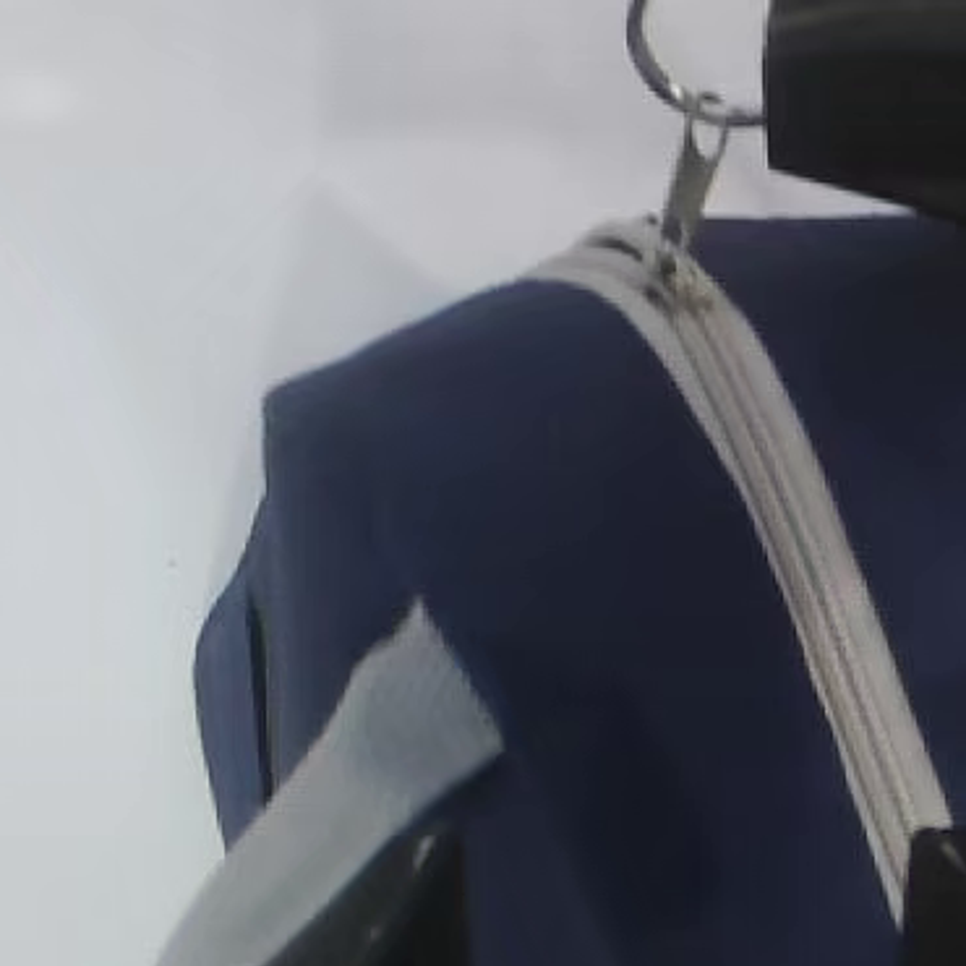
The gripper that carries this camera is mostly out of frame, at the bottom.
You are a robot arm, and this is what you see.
Q: Distance and direction, both horizontal and vertical, from the gripper's aim to the navy fabric at <612, 651> (cm)? Reply in plain English.
A: 0.9 centimeters to the left and 1.8 centimeters up, then it's aligned.
Q: Is the gripper going to be short of the navy fabric at <612, 651> even after moving 2 centimeters in the direction it points? True or false?
A: true
